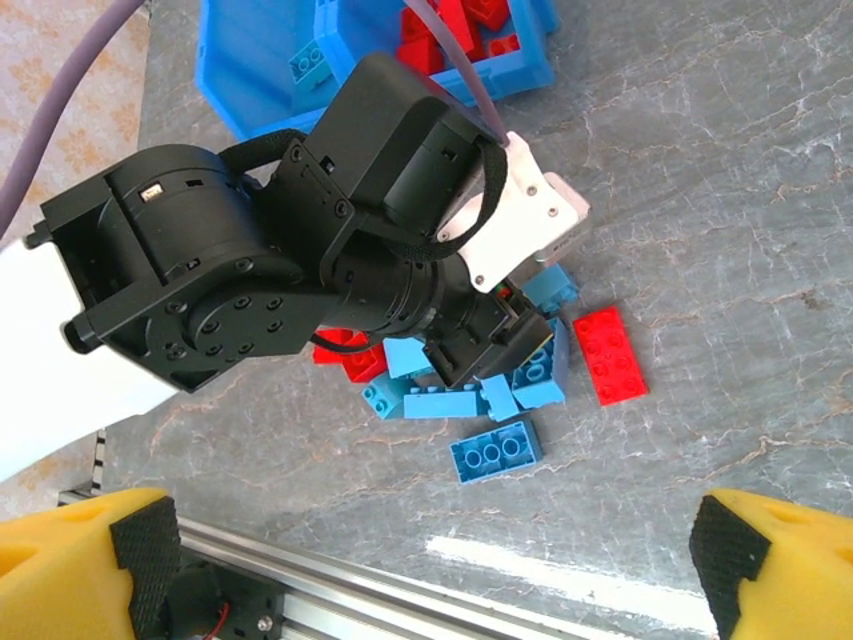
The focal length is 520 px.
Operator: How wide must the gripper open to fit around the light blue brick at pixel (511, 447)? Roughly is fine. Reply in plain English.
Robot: The light blue brick at pixel (511, 447): about 3 cm.
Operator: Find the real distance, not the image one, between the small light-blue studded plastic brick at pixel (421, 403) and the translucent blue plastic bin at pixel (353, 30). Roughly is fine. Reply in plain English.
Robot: Roughly 30 cm.
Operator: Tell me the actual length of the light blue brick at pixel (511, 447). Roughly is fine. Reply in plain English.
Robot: It measures roughly 7 cm.
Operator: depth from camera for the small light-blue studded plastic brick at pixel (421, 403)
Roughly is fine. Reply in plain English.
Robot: Somewhere near 41 cm.
